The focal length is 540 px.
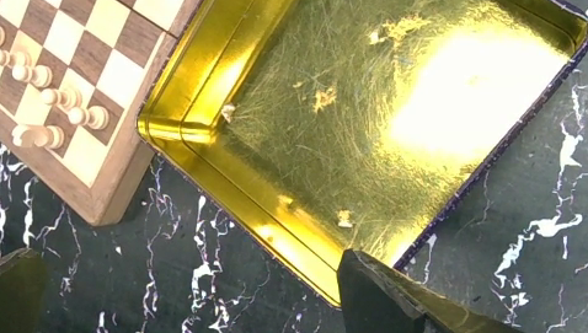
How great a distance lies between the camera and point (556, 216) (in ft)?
0.937

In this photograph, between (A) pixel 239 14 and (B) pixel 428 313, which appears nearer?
(B) pixel 428 313

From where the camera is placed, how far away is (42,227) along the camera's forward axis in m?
0.411

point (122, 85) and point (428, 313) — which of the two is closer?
point (428, 313)

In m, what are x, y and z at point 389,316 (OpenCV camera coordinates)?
(0.019, 0.031, 0.111)

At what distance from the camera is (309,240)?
12.80 inches

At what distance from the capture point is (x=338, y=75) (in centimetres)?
32.0

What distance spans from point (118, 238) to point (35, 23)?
6.79 inches

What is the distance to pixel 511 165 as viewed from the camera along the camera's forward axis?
11.53 inches

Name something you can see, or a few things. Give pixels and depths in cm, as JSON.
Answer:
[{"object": "board", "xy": [62, 9], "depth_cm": 37.0}]

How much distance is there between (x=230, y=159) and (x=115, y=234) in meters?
0.114

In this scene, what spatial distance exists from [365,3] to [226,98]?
101 millimetres

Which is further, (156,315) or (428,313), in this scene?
(156,315)

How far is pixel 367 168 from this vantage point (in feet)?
1.031

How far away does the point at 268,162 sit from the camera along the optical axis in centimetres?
33.6

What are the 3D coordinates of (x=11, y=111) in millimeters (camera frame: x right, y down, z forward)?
(-219, -44, 390)

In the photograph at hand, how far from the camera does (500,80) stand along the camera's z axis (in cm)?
29.0

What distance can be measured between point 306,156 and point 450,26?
104 mm
